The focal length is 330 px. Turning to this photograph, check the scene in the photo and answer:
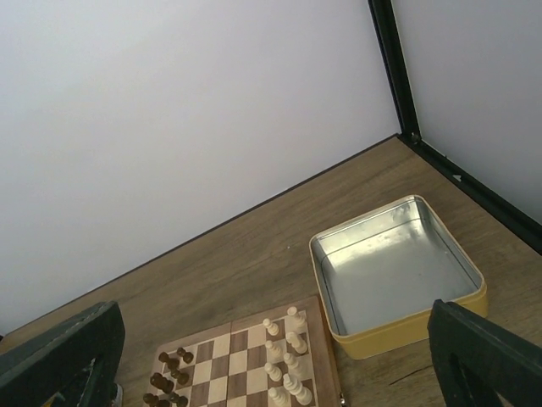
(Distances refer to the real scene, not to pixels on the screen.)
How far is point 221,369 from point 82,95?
539 millimetres

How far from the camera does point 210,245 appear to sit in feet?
2.43

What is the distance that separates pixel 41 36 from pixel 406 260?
0.69m

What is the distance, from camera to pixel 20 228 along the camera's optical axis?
73.6 cm

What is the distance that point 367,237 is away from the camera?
531 mm

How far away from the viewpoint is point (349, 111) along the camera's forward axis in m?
0.72

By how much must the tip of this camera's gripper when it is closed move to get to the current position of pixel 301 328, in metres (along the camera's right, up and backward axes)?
(0.042, -0.137, -0.357)

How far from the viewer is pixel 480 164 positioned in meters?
0.56

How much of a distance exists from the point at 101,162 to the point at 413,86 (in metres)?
0.66

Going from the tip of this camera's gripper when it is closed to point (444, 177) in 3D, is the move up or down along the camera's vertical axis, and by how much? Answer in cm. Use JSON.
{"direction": "up", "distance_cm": 7.9}

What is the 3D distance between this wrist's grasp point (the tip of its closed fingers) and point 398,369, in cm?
36.1

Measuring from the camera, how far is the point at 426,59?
22.31 inches

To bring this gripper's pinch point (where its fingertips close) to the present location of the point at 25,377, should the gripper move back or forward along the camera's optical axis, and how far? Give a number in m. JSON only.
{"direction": "back", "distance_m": 0.035}

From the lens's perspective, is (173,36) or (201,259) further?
(201,259)

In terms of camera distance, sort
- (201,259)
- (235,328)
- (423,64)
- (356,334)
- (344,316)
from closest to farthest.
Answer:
(356,334) < (344,316) < (235,328) < (423,64) < (201,259)

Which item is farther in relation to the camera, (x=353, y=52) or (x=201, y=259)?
(x=201, y=259)

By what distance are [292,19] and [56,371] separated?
65.7cm

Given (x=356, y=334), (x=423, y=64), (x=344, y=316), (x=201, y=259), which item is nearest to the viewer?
(x=356, y=334)

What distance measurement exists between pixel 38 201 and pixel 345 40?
72.3cm

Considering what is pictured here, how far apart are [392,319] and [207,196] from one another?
48.8cm

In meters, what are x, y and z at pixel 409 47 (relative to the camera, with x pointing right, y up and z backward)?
(0.259, 0.288, -0.606)

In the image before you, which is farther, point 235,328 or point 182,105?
point 182,105

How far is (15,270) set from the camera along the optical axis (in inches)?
31.29

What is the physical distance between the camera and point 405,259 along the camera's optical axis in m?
0.48

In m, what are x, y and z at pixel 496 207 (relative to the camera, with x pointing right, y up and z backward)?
(0.346, -0.006, -0.498)

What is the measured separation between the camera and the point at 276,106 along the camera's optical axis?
0.68 meters

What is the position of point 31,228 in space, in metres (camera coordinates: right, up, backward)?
(-0.538, -0.057, -0.740)
